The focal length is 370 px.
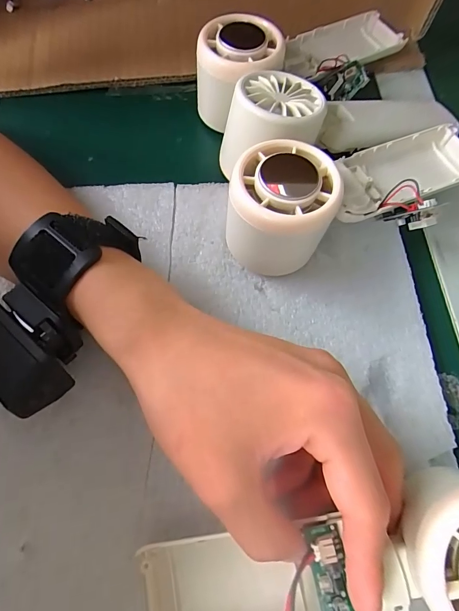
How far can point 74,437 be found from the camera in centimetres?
19.2

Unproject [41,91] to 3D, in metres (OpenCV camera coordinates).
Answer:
(-0.145, -0.166, 0.271)

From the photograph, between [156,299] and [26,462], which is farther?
[26,462]

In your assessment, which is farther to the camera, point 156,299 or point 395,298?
point 395,298

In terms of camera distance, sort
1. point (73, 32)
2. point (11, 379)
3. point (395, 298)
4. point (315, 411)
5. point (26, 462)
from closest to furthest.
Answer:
point (315, 411)
point (11, 379)
point (26, 462)
point (395, 298)
point (73, 32)

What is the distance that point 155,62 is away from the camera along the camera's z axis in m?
0.270

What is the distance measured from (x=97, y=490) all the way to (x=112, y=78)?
28.0 cm

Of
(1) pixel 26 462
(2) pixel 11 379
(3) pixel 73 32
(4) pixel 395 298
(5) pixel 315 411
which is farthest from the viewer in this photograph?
(3) pixel 73 32

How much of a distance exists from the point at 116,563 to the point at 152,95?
30.1 centimetres

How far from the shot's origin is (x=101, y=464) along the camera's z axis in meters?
0.189

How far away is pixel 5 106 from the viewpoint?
26.9 centimetres

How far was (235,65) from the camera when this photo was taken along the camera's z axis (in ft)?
0.719

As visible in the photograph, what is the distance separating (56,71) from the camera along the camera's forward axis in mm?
268

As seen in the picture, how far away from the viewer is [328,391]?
0.138 meters

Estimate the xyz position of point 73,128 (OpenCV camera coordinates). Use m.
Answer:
(-0.119, -0.134, 0.269)

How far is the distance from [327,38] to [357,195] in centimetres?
16.8

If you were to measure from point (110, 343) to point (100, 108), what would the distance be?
8.52 inches

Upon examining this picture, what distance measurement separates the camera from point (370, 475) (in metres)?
0.137

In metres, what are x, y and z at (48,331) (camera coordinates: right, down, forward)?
(-0.085, 0.012, 0.171)

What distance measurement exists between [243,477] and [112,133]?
0.248 metres

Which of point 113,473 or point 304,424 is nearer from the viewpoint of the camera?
point 304,424

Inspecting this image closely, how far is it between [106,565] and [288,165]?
211mm

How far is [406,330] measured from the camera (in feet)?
0.721
